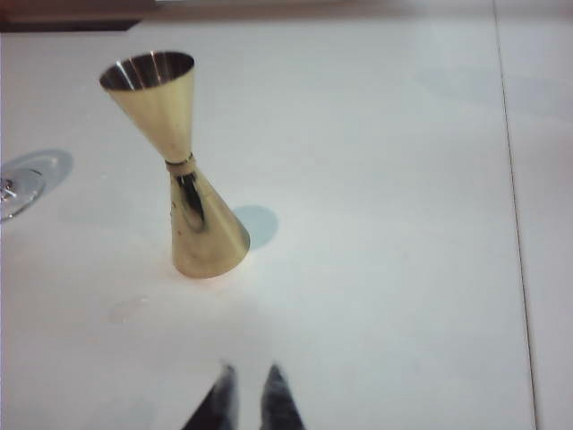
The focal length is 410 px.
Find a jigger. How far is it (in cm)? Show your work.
Location: (206, 226)
Endpoints: (140, 56), (228, 270)
Size in pixels = √((228 − 140)² + (270 − 56)²) = 231 px
True size ≈ 12.8 cm
Distance = focal length × true size / size in pixels = 410 × 12.8 / 231 = 22.7 cm
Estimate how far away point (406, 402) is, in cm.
18.5
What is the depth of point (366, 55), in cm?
46.1
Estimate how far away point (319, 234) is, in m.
0.27
